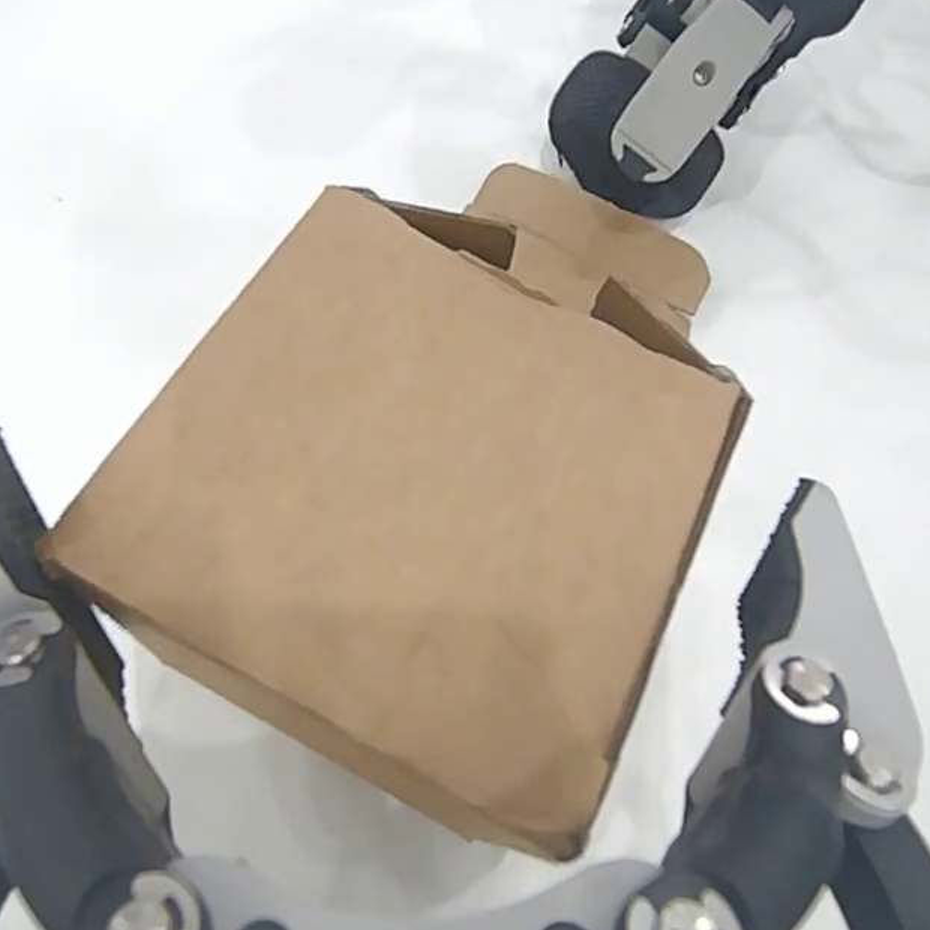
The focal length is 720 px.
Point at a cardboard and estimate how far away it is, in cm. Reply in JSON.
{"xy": [410, 513], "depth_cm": 10.4}
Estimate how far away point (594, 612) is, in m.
0.102
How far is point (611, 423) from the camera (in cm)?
11.6
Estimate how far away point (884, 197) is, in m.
0.270
